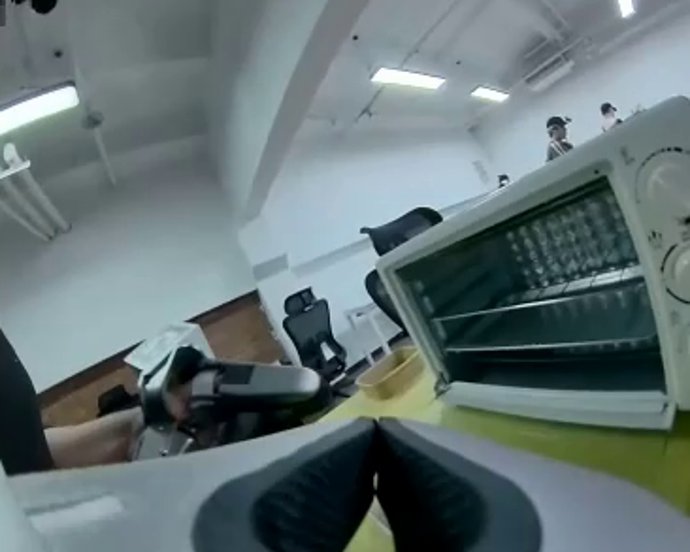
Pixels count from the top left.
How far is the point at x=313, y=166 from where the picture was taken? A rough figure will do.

Measured from the camera, the point at x=313, y=166 is 3.7 metres away.

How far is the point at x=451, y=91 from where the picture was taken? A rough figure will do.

Measured from the camera, the point at x=451, y=91 is 3.9 metres away.

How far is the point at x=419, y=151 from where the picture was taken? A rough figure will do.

Measured from the camera, the point at x=419, y=151 is 4.6 metres away.

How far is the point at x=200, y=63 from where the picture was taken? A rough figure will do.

Measured from the camera, the point at x=200, y=63 is 2.1 metres away.

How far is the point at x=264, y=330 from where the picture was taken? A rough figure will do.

Measured from the camera, the point at x=264, y=330 is 3.1 metres away.

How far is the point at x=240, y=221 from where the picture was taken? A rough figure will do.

Measured from the camera, the point at x=240, y=221 is 3.0 metres away.

